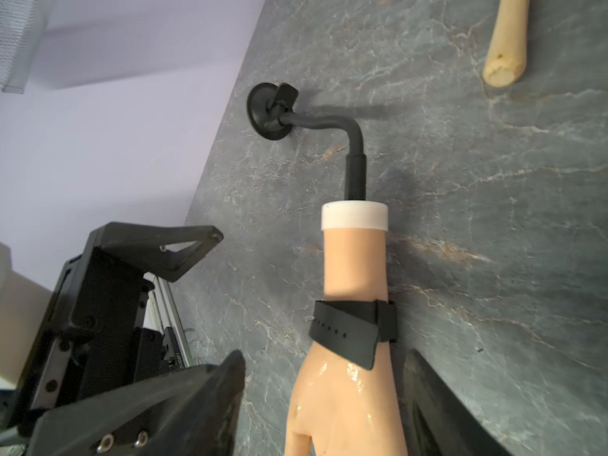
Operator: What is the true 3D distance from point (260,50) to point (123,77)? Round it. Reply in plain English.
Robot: About 11 inches apart.
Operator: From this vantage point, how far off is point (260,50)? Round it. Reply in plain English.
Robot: It's 20 inches away.
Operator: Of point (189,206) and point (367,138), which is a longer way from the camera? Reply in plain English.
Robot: That would be point (189,206).
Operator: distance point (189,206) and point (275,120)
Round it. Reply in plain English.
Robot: Close to 16 inches.
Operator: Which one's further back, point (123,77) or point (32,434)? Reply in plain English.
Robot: It would be point (123,77).
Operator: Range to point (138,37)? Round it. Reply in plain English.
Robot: I'd estimate 20 inches.
